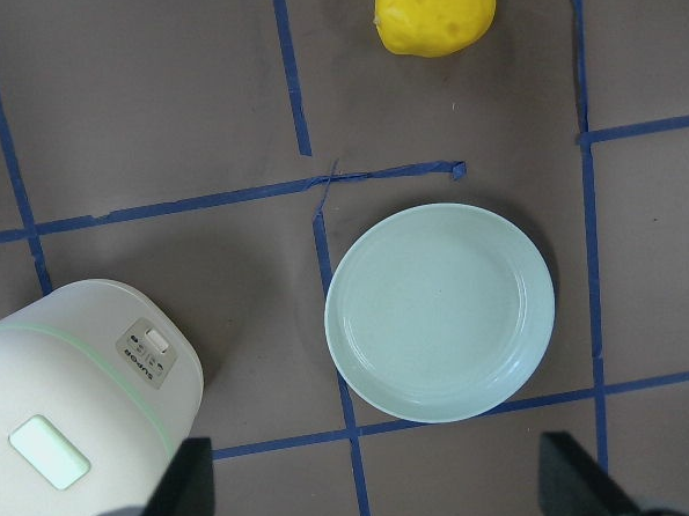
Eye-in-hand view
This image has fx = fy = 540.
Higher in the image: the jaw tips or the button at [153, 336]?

The button at [153, 336] is higher in the image.

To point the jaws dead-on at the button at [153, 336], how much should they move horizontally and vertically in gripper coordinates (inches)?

Move 5.8 in to the left and 1.1 in down.

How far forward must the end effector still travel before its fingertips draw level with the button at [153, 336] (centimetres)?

24.4 cm.

